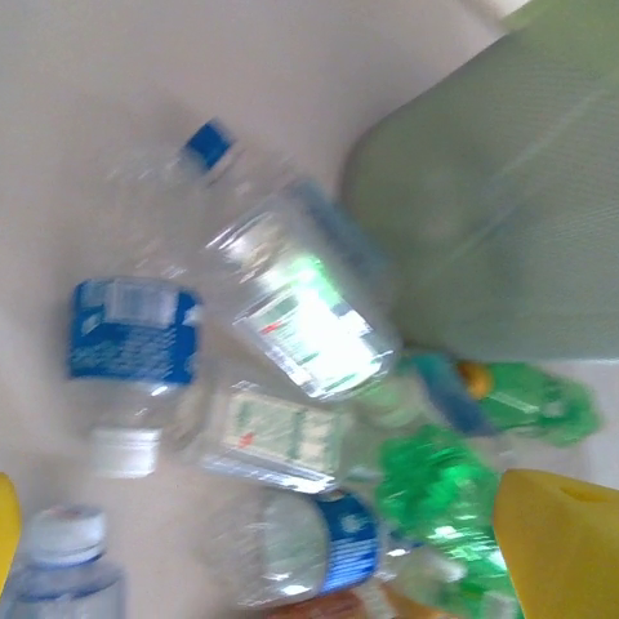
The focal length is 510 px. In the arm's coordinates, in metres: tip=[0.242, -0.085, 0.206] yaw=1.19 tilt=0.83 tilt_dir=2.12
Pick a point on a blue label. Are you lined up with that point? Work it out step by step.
Blue label: at (133, 323)
Spot straight below the gripper: (46, 440)
Error right in the image: about 0.023 m
Error up in the image: about 0.053 m
Image right, in the arm's axes = (cos(yaw), sin(yaw)) = (cos(1.19), sin(1.19)) = (0.372, 0.928)
Image up, in the arm's axes = (-sin(yaw), cos(yaw)) = (-0.928, 0.372)
Move = error right * image right + error up * image up = 0.023 * (0.372, 0.928) + 0.053 * (-0.928, 0.372) = (-0.041, 0.041) m
Goal = tip + move = (0.242, -0.085) + (-0.041, 0.041) = (0.201, -0.044) m
Length of the move = sqrt((-0.041)^2 + 0.041^2) = 0.058 m
Lined up (within 0.02 m)? 0.058 >= 0.02, so no
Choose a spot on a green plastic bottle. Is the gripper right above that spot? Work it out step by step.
Green plastic bottle: at (546, 406)
Spot straight below the gripper: (46, 440)
Error right in the image: about 0.353 m
Error up in the image: about 0.012 m
Image right, in the arm's axes = (cos(yaw), sin(yaw)) = (cos(1.19), sin(1.19)) = (0.372, 0.928)
Image up, in the arm's axes = (-sin(yaw), cos(yaw)) = (-0.928, 0.372)
Move = error right * image right + error up * image up = 0.353 * (0.372, 0.928) + 0.012 * (-0.928, 0.372) = (0.120, 0.332) m
Goal = tip + move = (0.242, -0.085) + (0.120, 0.332) = (0.362, 0.247) m
Length of the move = sqrt(0.120^2 + 0.332^2) = 0.353 m
Lined up (within 0.02 m)? 0.353 >= 0.02, so no
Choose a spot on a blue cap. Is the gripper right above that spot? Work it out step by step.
Blue cap: at (210, 142)
Spot straight below the gripper: (46, 440)
Error right in the image: about 0.068 m
Error up in the image: about 0.160 m
Image right, in the arm's axes = (cos(yaw), sin(yaw)) = (cos(1.19), sin(1.19)) = (0.372, 0.928)
Image up, in the arm's axes = (-sin(yaw), cos(yaw)) = (-0.928, 0.372)
Move = error right * image right + error up * image up = 0.068 * (0.372, 0.928) + 0.160 * (-0.928, 0.372) = (-0.123, 0.123) m
Goal = tip + move = (0.242, -0.085) + (-0.123, 0.123) = (0.119, 0.038) m
Length of the move = sqrt((-0.123)^2 + 0.123^2) = 0.174 m
Lined up (within 0.02 m)? 0.174 >= 0.02, so no
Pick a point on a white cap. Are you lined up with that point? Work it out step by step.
White cap: at (121, 451)
Spot straight below the gripper: (46, 440)
Error right in the image: about 0.027 m
Error up in the image: about -0.004 m
Image right, in the arm's axes = (cos(yaw), sin(yaw)) = (cos(1.19), sin(1.19)) = (0.372, 0.928)
Image up, in the arm's axes = (-sin(yaw), cos(yaw)) = (-0.928, 0.372)
Move = error right * image right + error up * image up = 0.027 * (0.372, 0.928) + (-0.004) * (-0.928, 0.372) = (0.014, 0.024) m
Goal = tip + move = (0.242, -0.085) + (0.014, 0.024) = (0.256, -0.061) m
Length of the move = sqrt(0.014^2 + 0.024^2) = 0.028 m
Lined up (within 0.02 m)? 0.028 >= 0.02, so no
